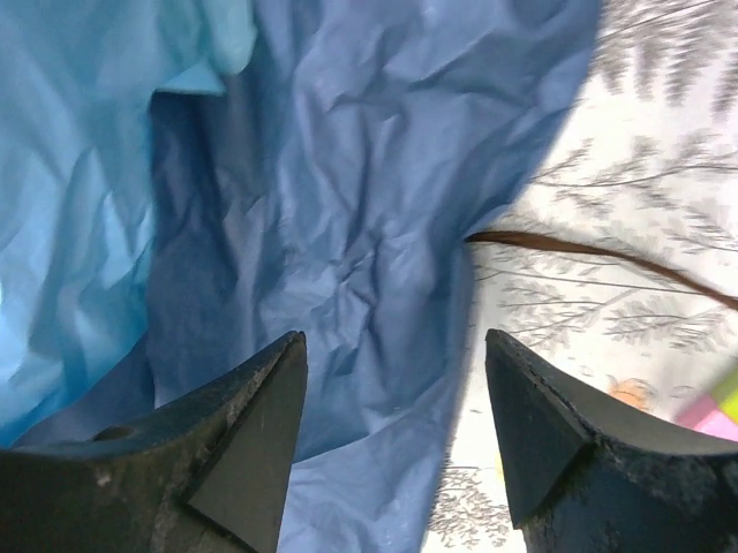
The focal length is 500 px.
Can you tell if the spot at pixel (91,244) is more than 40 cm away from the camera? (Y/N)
N
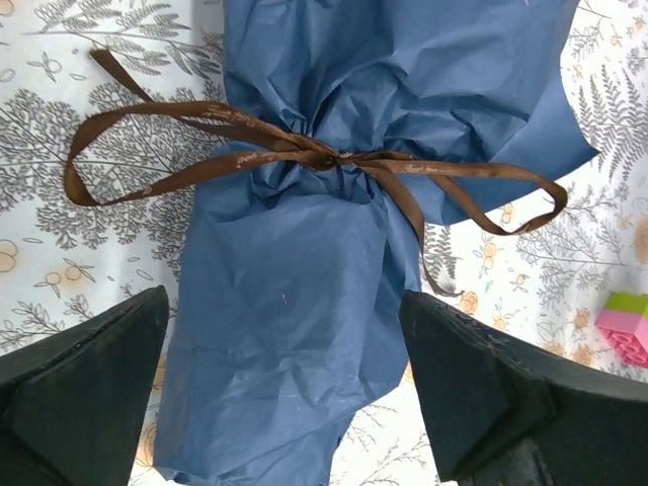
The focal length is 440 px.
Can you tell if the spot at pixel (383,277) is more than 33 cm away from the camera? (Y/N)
N
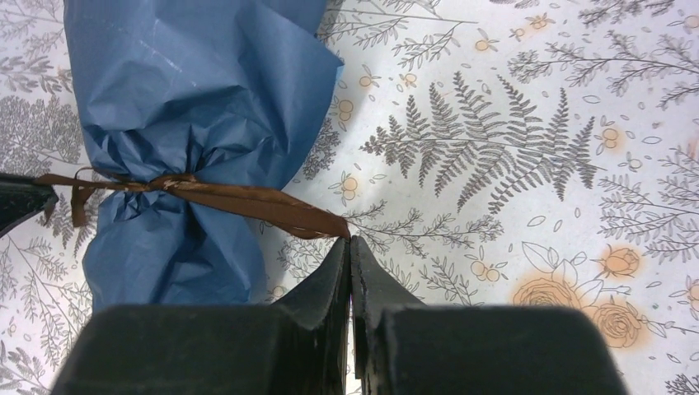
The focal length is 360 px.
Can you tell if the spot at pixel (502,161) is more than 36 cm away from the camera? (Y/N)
N
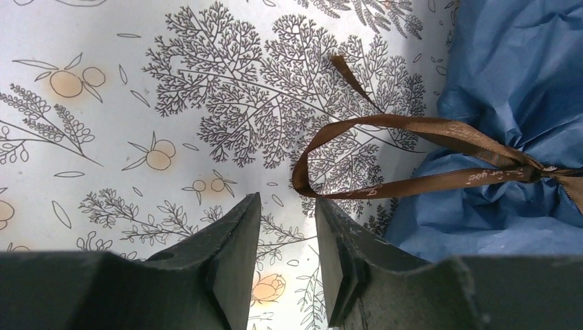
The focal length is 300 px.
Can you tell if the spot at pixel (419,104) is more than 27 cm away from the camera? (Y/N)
N
